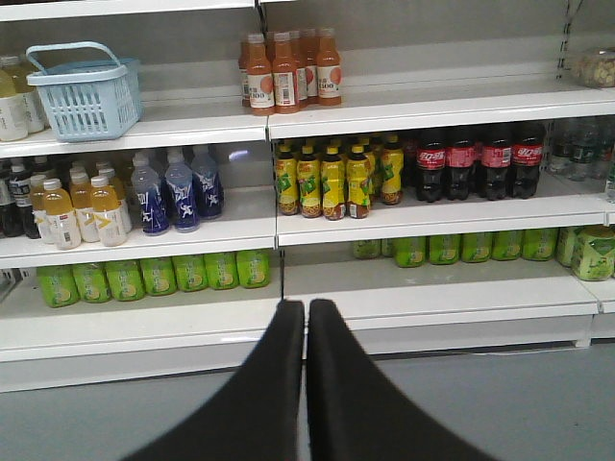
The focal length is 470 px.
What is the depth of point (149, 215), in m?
1.290
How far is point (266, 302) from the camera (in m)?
1.432
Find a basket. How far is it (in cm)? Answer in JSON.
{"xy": [91, 107], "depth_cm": 106.5}
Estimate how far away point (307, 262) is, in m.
1.606
